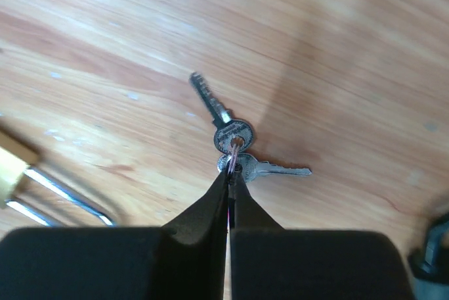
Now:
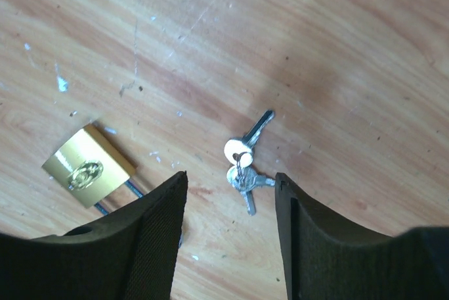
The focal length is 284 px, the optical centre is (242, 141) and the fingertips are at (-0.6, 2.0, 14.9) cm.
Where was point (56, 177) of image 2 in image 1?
out of view
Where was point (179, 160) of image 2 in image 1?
[82, 135]
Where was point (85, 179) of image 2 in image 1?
out of view
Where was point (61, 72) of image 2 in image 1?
out of view
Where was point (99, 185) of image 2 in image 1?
out of view
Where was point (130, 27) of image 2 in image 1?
out of view
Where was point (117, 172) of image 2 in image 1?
[8, 162]
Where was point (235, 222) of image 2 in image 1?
[172, 199]
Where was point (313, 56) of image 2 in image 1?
out of view
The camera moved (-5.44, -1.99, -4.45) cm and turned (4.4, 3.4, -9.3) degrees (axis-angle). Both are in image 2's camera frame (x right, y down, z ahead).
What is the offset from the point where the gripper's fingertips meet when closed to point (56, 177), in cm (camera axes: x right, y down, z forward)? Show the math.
Same point in image 1: out of view, so can't triangulate
Depth by eye ≈ 20.4 cm
Right of the camera ≈ -13.6 cm
Down from the camera ≈ 2.7 cm
From the fingertips = (right, down, depth) - fingertips = (-13.6, 2.7, 20.4) - (-0.6, 2.0, 14.9) = (-13.0, 0.7, 5.5) cm
Between the fingers? no
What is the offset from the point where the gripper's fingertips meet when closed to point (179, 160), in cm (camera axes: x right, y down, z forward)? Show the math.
Same point in image 1: (82, 135)
Lens distortion: small
Corrected for the turn = (82, 135) rotated by (-4.4, -3.4, 9.3) degrees = (61, 129)
Disparity in x = 61 - 179 = -118 px
Pixels from centre = 61 - 242 = -181 px
Depth = (focal length × move right - pixels from centre × move ahead) / disparity = (284 × (-5.44) - (-181) × (-4.45)) / (-118) = (-1544.96 - 805.45) / (-118) = -2350.41 / (-118) = 19.9 cm
Right of the camera = (x - centre x) × depth / focal length = (179 - 242) × 19.9 / 284 = -4.4 cm
Down from the camera = (y - centre y) × depth / focal length = (160 - 141) × 19.9 / 284 = 1.3 cm
From the fingertips = (right, down, depth) - fingertips = (-4.4, 1.3, 19.9) - (-0.6, 2.0, 14.9) = (-3.8, -0.7, 5.0) cm
Between the fingers? no
